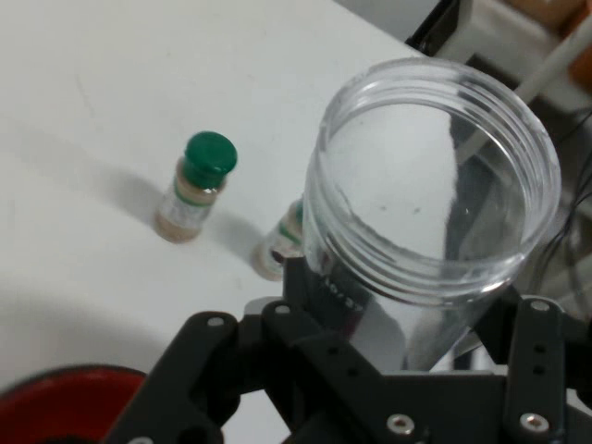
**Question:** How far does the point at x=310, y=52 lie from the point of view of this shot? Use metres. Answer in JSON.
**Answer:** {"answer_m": 0.665}

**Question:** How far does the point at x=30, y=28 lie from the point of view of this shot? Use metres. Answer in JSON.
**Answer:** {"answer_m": 0.498}

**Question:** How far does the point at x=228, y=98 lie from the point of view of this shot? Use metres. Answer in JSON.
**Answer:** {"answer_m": 0.563}

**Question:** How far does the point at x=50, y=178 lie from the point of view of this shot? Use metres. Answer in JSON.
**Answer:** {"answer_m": 0.433}

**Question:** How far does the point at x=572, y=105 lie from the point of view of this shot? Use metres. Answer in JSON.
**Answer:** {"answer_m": 1.169}

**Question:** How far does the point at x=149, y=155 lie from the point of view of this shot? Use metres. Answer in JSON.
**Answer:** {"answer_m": 0.484}

